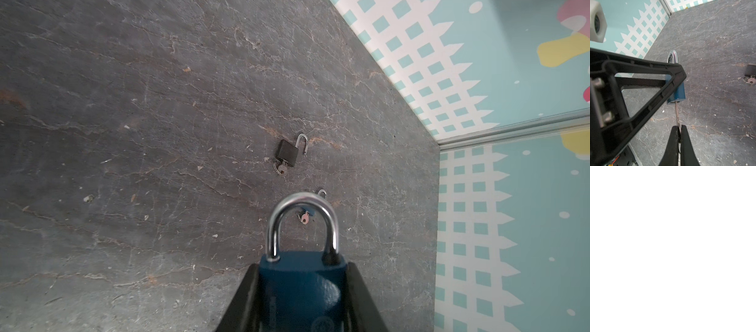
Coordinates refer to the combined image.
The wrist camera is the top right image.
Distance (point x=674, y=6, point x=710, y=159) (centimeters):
80.8
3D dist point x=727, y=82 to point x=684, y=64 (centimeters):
17.5
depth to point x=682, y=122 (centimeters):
27.6
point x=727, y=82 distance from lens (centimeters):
25.0
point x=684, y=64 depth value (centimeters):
37.2
